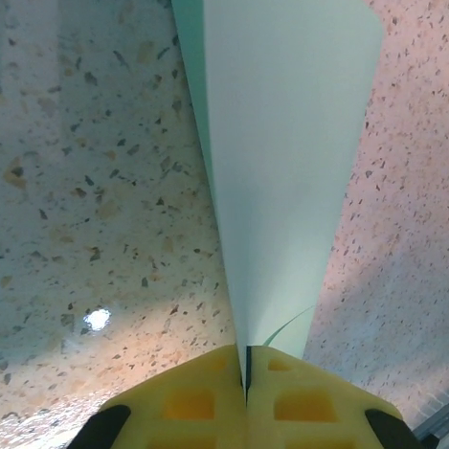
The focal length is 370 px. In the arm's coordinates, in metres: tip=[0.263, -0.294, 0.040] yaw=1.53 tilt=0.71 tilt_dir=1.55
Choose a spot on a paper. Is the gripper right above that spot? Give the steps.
Paper: pixel (281, 142)
Where the gripper would land: (183, 307)
Offset right in the image ≈ 0.038 m
Offset up in the image ≈ 0.045 m
Image right, in the arm's axes = (cos(yaw), sin(yaw)) = (cos(1.53), sin(1.53)) = (0.041, 0.999)
Image up, in the arm's axes = (-sin(yaw), cos(yaw)) = (-0.999, 0.041)
Move = offset right * image right + offset up * image up = 0.038 * (0.041, 0.999) + 0.045 * (-0.999, 0.041) = (-0.043, 0.040) m
Target = tip + move = (0.263, -0.294) + (-0.043, 0.040) = (0.220, -0.254) m
Length of the move = sqrt((-0.043)^2 + 0.040^2) = 0.059 m
Lined up (within 0.02 m)? 0.059 >= 0.02, so no
